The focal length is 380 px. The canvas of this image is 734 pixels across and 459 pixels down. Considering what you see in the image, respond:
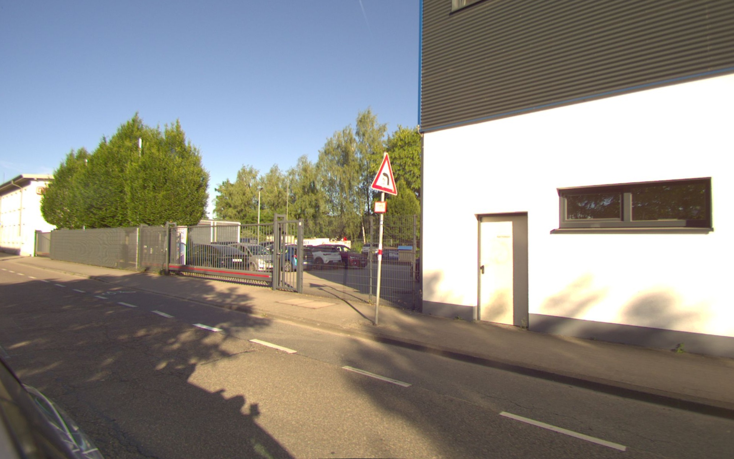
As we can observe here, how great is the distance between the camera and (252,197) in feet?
216

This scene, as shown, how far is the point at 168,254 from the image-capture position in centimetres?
1680

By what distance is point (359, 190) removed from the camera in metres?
50.4

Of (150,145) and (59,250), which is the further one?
(59,250)

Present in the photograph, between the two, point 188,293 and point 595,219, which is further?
point 188,293

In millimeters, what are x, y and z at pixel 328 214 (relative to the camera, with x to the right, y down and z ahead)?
(-4785, -2034, 56499)

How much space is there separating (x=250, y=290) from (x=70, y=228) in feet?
78.7

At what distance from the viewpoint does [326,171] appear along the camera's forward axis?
5832 centimetres

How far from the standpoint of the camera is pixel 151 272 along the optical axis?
1715cm

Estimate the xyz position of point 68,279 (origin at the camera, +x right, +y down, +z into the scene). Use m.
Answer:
(-12.09, 2.04, 15.76)

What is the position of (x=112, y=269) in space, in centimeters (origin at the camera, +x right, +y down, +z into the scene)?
(-1337, 214, 2053)

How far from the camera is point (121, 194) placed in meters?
20.7

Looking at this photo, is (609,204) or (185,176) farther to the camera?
(185,176)

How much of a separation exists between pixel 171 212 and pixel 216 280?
16.3 feet

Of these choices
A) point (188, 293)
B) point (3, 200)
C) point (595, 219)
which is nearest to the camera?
point (595, 219)

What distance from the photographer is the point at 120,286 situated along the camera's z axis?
45.0 ft

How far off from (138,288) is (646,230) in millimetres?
14041

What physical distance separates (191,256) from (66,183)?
1924 cm

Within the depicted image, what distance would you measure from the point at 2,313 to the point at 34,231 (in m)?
31.8

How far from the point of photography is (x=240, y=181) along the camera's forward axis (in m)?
67.5

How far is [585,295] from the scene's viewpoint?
620 cm

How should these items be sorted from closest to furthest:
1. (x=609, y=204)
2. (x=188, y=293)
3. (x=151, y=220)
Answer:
(x=609, y=204)
(x=188, y=293)
(x=151, y=220)

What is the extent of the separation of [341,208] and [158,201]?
39814 millimetres
